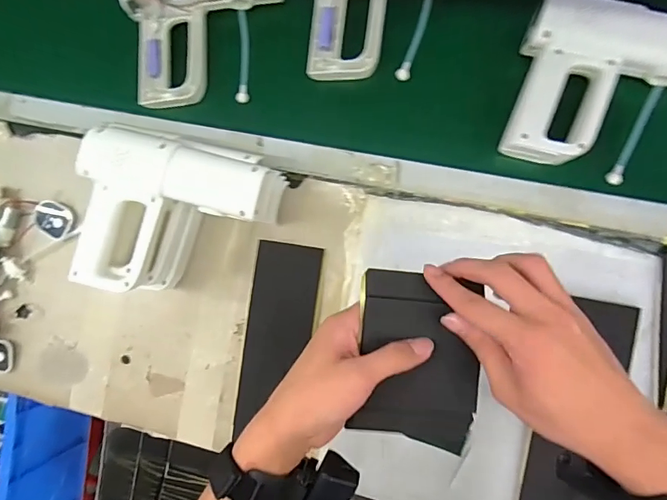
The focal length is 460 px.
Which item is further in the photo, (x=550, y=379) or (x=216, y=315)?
(x=216, y=315)

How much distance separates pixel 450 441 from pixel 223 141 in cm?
50.5

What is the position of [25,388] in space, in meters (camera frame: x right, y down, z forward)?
(-0.470, 0.212, 0.655)

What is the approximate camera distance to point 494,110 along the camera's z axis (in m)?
0.787

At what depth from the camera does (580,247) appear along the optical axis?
580 millimetres

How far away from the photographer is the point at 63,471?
81.6 centimetres

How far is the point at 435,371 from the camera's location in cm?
61.4

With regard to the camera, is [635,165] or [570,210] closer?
[570,210]

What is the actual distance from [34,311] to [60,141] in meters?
0.259

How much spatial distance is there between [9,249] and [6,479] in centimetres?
39.4

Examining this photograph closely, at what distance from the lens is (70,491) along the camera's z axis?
2.783 feet

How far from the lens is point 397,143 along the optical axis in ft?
2.624

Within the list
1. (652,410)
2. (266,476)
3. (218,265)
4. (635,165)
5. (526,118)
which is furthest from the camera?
(635,165)

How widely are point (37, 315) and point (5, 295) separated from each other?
5.8 centimetres

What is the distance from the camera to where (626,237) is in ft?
1.912

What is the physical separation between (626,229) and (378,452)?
0.425 meters

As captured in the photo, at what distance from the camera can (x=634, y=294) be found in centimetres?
56.8

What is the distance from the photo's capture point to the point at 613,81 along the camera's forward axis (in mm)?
550

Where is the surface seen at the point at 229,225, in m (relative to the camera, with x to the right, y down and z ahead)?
(-0.143, -0.033, 0.616)

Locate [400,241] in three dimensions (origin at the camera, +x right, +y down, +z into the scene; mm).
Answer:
(86, -9, 608)

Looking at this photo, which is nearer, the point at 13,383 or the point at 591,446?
the point at 591,446

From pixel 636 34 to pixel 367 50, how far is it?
1.007 ft

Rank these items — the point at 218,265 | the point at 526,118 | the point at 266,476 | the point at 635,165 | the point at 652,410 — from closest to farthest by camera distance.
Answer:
the point at 652,410 → the point at 266,476 → the point at 526,118 → the point at 218,265 → the point at 635,165
